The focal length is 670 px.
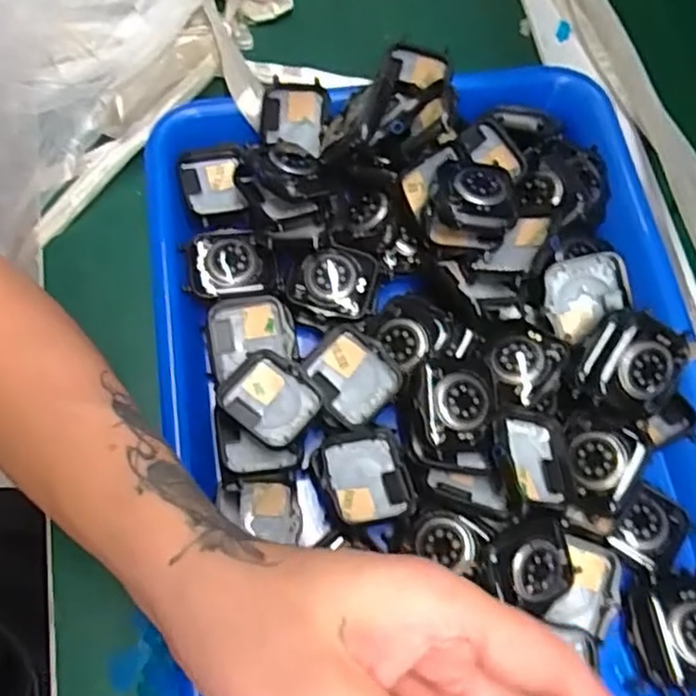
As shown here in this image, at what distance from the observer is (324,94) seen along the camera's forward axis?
36.3 cm

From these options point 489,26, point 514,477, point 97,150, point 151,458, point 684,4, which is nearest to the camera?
point 151,458

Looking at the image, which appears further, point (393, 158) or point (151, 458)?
point (393, 158)

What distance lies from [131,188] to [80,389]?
145 mm

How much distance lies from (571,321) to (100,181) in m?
0.253

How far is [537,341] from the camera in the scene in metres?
0.321

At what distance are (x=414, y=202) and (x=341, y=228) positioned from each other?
39 mm

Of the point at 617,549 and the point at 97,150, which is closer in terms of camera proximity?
the point at 617,549

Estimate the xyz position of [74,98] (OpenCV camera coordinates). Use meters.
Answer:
(-0.152, -0.138, 0.365)

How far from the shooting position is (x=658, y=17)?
1044 mm

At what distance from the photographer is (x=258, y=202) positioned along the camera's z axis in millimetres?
344

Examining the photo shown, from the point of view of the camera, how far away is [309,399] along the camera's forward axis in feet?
1.010

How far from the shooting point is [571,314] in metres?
0.335

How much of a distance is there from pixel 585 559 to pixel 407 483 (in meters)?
0.084

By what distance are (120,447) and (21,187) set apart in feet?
0.679

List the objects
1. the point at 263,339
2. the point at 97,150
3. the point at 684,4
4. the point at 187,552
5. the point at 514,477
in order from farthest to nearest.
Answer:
the point at 684,4, the point at 97,150, the point at 263,339, the point at 514,477, the point at 187,552

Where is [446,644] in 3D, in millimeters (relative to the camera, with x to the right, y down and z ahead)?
(27, 84, 190)

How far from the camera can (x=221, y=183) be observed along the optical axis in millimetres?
357

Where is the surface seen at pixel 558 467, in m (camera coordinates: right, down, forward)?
(0.093, 0.054, 0.306)

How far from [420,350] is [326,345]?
4.4 cm

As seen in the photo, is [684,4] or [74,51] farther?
[684,4]

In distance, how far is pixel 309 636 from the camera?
18.3 centimetres

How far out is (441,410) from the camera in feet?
0.971
